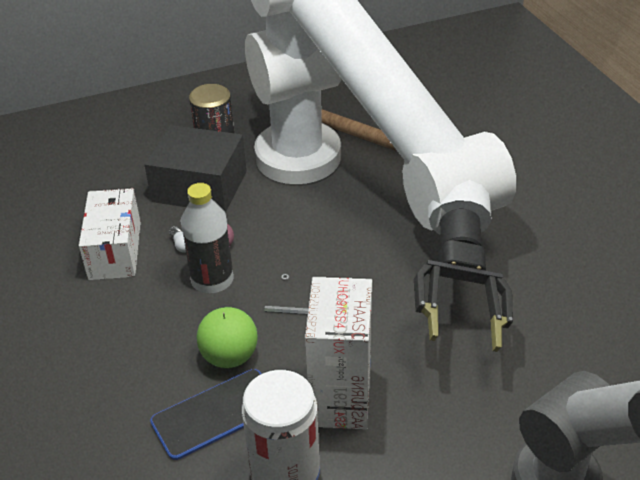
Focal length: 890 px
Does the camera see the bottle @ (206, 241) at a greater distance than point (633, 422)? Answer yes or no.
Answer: yes
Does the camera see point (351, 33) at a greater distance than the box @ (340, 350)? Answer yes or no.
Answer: yes
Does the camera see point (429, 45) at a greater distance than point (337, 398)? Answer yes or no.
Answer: yes
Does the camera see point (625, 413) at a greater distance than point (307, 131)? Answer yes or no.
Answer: no
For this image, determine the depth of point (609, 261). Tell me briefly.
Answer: About 1.30 m from the camera.
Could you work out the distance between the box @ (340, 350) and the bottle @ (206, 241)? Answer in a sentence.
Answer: That's roughly 0.30 m.
